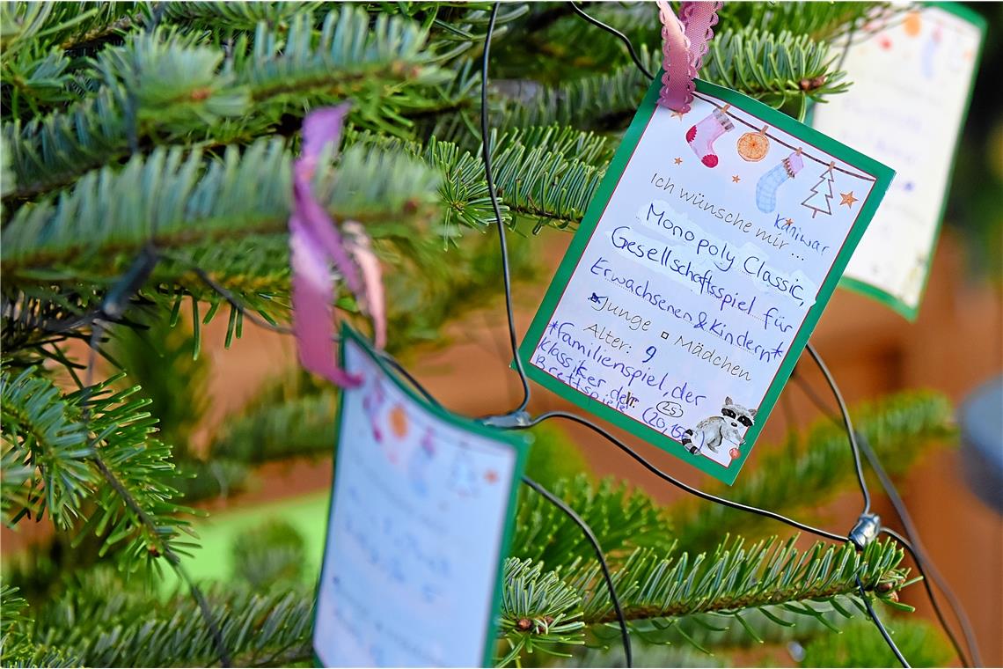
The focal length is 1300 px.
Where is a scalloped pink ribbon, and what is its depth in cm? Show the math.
Location: (323, 254)
Edge pixels: (315, 110), (339, 385)
Apparent span = √((339 − 315)² + (385 − 110)²) = 276 px
Real span ≈ 10.0 cm
Distance from the camera = focal length × real span / apparent span = 1300 × 10.0 / 276 = 47.1 cm
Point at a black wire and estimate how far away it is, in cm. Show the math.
Location: (677, 481)
Edge pixels: (542, 415), (845, 540)
Apparent span = √((845 − 542)² + (540 − 415)²) = 328 px
Real span ≈ 14.9 cm
Distance from the camera = focal length × real span / apparent span = 1300 × 14.9 / 328 = 59.1 cm
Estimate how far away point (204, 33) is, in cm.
53.3
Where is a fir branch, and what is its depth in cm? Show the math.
Location: (212, 92)
Edge pixels: (10, 143), (422, 38)
Apparent span = √((422 − 10)² + (143 − 38)²) = 425 px
Real span ≈ 15.7 cm
Distance from the camera = focal length × real span / apparent span = 1300 × 15.7 / 425 = 48.0 cm
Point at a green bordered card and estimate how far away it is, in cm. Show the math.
Location: (703, 273)
Edge pixels: (613, 420), (794, 120)
Apparent span = √((794 − 613)² + (420 − 120)²) = 350 px
Real span ≈ 15.8 cm
Distance from the camera = focal length × real span / apparent span = 1300 × 15.8 / 350 = 58.7 cm
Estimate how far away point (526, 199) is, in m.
0.60
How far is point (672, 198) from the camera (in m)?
0.59
